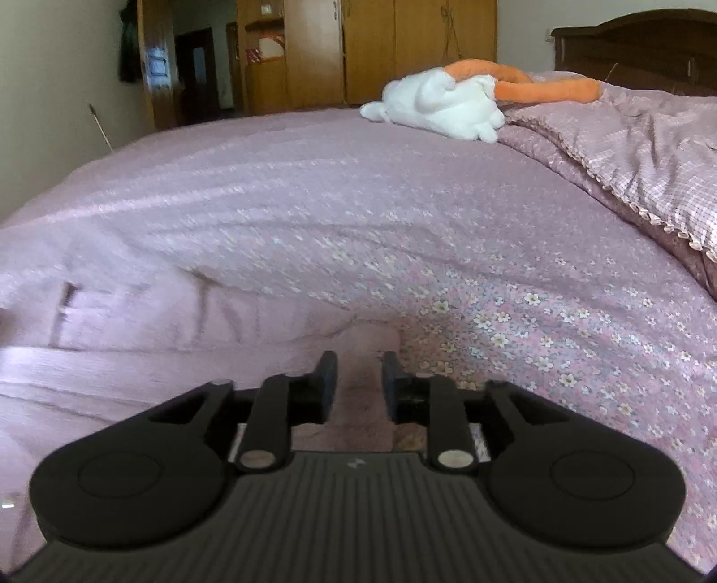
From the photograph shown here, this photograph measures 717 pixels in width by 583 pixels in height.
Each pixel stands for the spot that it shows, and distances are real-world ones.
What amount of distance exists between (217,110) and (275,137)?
9.323 feet

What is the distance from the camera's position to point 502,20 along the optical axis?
1.798 meters

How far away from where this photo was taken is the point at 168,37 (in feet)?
6.898

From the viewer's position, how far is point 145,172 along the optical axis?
0.593 m

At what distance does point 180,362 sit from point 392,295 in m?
0.156

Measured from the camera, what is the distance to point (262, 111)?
2390 millimetres

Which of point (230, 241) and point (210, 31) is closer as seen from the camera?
point (230, 241)

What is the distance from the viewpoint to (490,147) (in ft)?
2.131

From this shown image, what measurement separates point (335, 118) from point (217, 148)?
45.6 cm

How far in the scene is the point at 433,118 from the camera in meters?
0.739

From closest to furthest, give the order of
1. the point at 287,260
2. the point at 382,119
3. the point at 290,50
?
the point at 287,260
the point at 382,119
the point at 290,50

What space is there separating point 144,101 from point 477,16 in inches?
112.33

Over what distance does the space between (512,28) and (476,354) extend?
8.703 feet

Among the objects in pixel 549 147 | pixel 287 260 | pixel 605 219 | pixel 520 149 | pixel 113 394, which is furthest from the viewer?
pixel 520 149

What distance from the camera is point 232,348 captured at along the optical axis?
0.202 meters

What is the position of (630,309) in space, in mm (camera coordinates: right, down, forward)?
(240, 25, 218)

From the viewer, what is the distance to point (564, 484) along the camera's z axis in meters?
0.042

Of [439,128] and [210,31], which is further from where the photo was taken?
[210,31]

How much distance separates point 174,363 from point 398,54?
2580 mm

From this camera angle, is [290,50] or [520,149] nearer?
[520,149]

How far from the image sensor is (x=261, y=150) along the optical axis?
0.639m

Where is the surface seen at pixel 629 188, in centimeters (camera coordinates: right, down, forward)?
(39.7, -13.4, 34.8)

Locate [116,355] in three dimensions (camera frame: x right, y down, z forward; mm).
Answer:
(-175, 54, 192)
